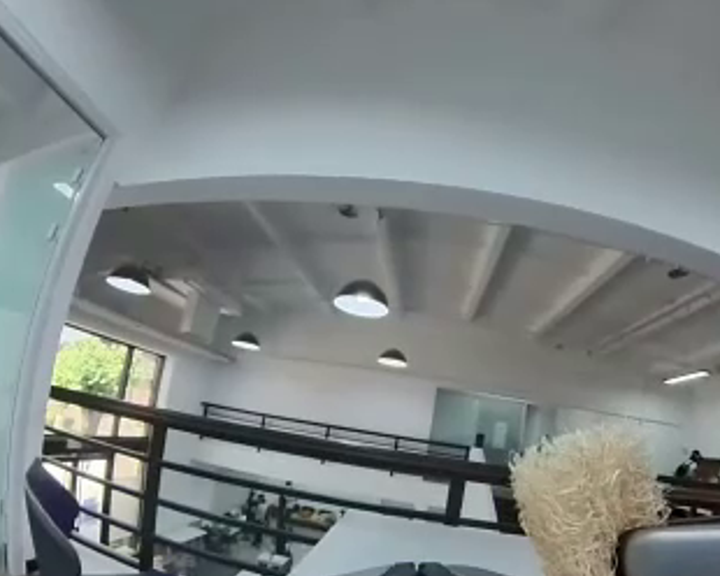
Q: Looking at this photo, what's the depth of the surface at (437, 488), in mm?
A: 5930
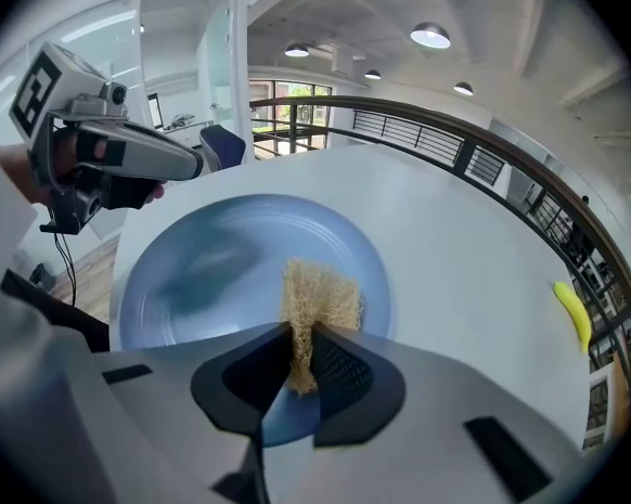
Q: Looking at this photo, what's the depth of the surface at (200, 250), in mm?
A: 173
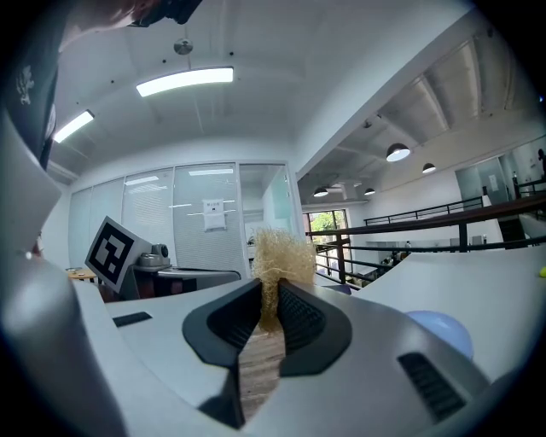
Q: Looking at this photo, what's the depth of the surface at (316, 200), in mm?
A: 5497
